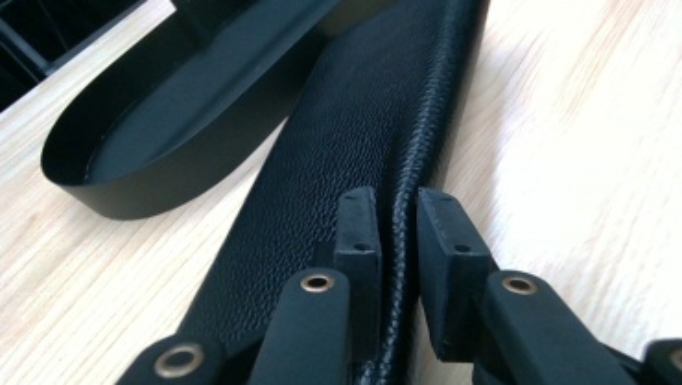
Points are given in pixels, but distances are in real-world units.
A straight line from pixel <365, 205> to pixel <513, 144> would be 97 millimetres long.
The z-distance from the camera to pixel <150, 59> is 308 millimetres.
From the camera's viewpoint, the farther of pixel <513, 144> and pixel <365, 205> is pixel <513, 144>.
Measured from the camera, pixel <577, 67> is 175 millimetres away.
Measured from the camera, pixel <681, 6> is 174 millimetres away.
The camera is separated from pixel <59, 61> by 1398 millimetres.
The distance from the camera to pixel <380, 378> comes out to 80 millimetres.
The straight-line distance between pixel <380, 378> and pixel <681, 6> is 211 millimetres.
